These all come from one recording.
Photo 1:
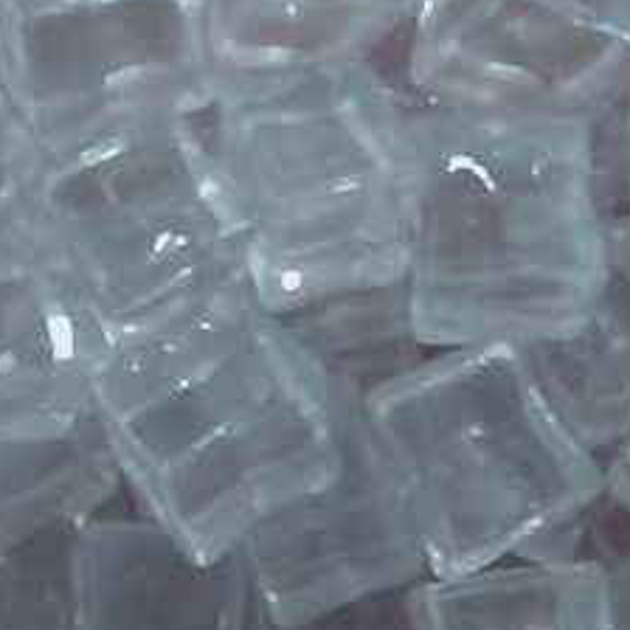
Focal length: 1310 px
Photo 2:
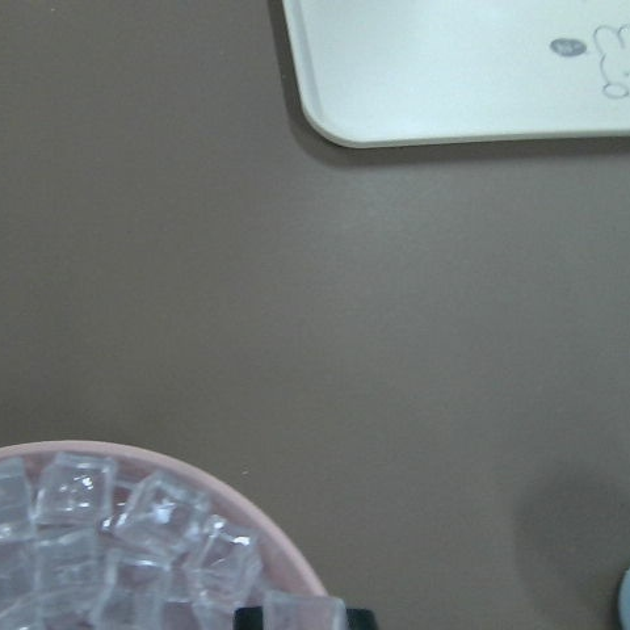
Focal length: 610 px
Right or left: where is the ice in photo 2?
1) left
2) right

1) left

